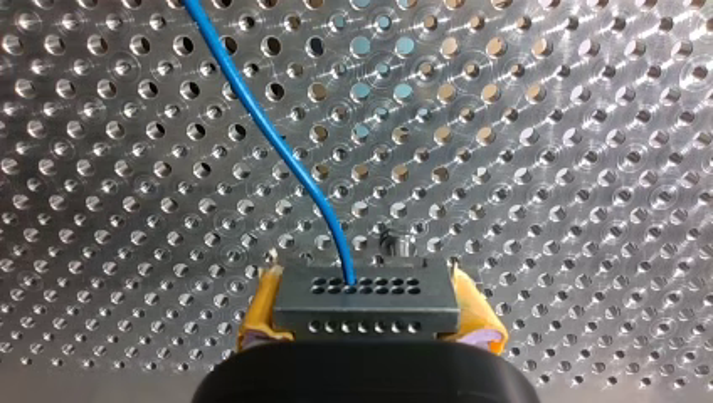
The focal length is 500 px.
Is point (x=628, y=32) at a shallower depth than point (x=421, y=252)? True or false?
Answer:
true
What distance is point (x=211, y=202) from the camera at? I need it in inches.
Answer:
~10.6 in
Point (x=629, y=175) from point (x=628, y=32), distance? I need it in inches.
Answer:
~2.7 in
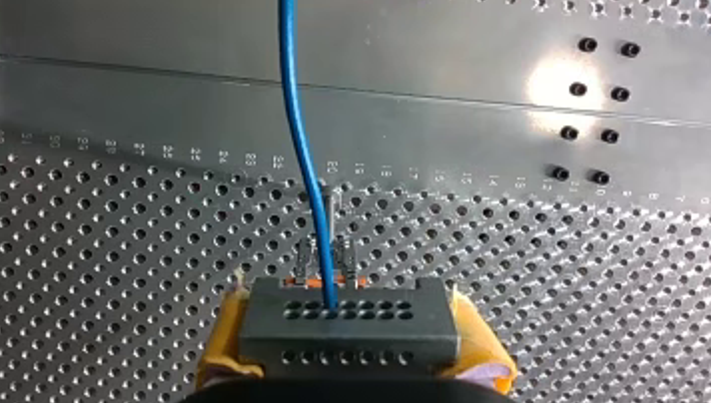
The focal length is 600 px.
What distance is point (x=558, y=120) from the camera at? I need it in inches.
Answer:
~17.3 in
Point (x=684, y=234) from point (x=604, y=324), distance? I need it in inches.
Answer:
~3.6 in
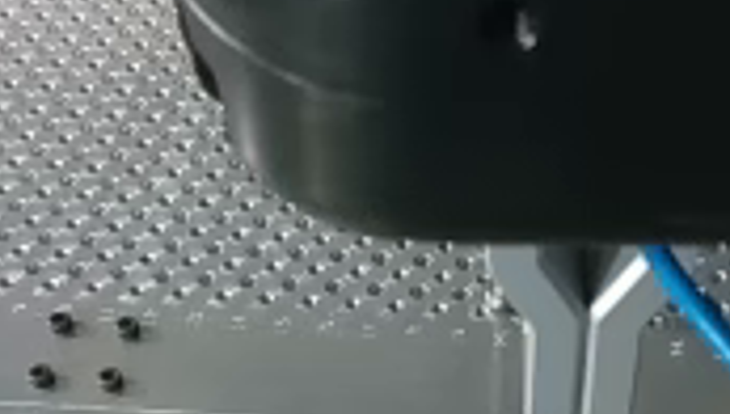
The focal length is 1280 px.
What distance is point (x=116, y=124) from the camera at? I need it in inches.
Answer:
~27.2 in
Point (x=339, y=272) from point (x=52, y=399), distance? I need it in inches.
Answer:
~5.5 in
